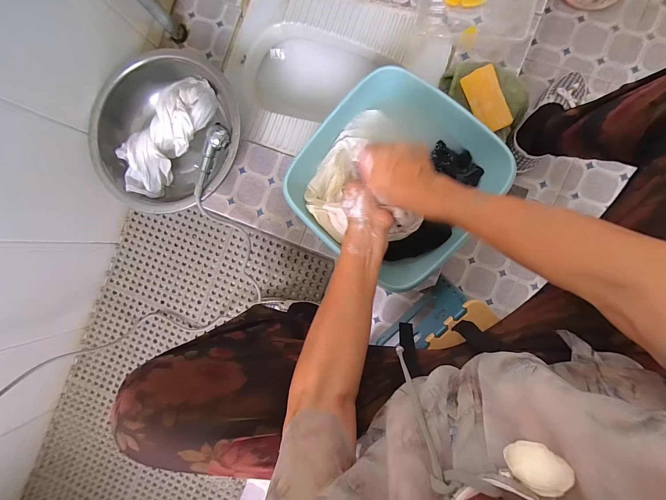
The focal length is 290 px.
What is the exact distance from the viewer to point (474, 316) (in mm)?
475

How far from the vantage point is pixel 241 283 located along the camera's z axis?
771 millimetres

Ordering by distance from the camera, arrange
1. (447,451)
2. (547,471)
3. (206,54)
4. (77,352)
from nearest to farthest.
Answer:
(547,471)
(447,451)
(206,54)
(77,352)

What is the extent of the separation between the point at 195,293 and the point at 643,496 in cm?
83.2

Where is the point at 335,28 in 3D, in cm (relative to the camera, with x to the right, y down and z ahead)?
(0.5, -49.9, 64.8)

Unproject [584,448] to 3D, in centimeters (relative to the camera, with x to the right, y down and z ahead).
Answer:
(13.5, 10.7, 15.5)

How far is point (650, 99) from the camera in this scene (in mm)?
361

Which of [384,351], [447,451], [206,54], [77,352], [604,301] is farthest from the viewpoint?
[77,352]

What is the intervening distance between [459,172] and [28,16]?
771 millimetres

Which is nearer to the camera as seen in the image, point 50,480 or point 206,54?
point 206,54

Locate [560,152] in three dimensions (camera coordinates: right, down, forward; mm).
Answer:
(414, -178, 524)

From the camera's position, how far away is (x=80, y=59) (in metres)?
0.576

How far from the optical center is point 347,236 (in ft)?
1.281

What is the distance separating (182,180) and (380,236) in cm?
49.8

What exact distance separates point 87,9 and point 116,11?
0.178ft

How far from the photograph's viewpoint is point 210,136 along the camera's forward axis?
56.0 centimetres

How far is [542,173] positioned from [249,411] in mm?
764

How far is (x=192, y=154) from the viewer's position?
648 mm

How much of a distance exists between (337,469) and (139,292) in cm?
78.6

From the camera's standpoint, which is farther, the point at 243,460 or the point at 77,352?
the point at 77,352

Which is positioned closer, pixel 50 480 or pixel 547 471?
pixel 547 471

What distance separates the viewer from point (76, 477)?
86.2cm

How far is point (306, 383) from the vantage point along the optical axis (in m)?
0.321
